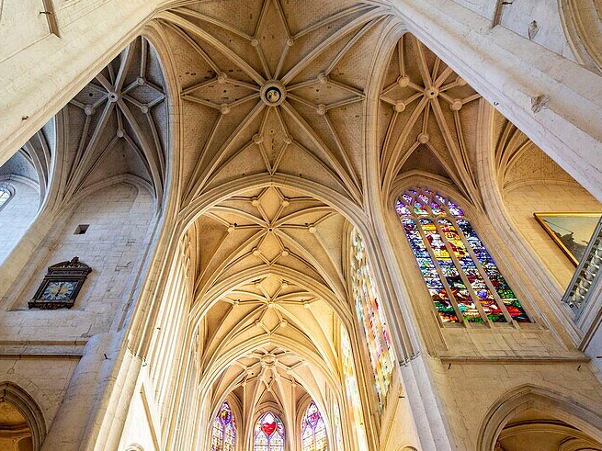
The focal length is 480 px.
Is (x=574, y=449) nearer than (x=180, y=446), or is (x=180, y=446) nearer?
(x=574, y=449)

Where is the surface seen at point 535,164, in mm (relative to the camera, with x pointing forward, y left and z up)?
(13359, -6065, 1537)

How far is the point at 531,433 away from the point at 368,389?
414 centimetres

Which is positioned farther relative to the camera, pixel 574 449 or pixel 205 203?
pixel 205 203

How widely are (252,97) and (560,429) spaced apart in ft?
33.8

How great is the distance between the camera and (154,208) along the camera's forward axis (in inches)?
478

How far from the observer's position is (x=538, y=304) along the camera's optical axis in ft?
31.2

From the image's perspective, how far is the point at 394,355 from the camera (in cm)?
940

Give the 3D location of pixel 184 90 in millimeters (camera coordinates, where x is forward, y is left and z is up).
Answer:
(12792, 3110, 3533)

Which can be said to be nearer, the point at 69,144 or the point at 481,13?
the point at 481,13

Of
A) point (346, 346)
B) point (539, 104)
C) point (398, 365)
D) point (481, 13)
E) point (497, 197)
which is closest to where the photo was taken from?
point (539, 104)

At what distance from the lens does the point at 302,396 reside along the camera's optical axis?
20.5 m

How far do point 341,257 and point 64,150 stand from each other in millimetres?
8720

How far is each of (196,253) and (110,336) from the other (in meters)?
7.05

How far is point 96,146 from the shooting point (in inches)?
503

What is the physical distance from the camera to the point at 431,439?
7.09 meters

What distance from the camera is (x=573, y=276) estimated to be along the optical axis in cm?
885

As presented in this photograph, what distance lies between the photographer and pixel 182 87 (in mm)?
12761

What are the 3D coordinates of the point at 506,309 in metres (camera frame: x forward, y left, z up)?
(9.70, -3.97, -1.66)

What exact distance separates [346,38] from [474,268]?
6350 mm

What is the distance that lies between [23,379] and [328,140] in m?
9.54

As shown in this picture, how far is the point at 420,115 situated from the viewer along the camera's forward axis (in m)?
13.3

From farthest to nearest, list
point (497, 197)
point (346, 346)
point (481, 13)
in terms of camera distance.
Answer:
point (346, 346), point (497, 197), point (481, 13)
